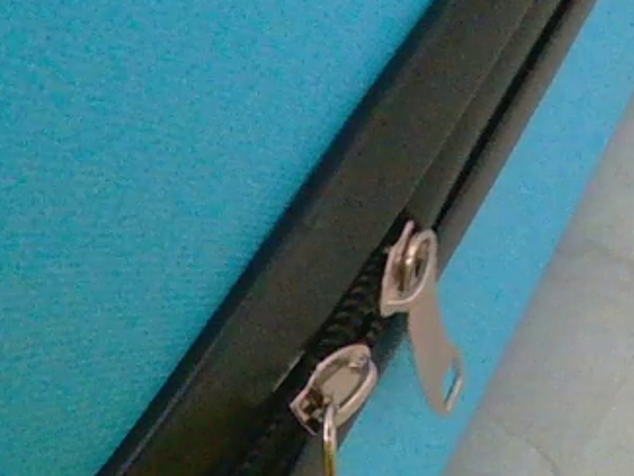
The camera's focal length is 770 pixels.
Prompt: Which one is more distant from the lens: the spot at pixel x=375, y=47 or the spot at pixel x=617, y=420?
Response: the spot at pixel x=617, y=420

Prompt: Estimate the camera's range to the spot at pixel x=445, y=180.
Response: 4.2 in

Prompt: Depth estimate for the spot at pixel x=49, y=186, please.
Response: 2.5 in

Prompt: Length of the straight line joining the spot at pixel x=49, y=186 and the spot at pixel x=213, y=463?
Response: 1.5 in

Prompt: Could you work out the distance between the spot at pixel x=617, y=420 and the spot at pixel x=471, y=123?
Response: 4.4 in

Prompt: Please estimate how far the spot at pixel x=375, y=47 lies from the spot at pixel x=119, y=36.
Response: 1.3 in

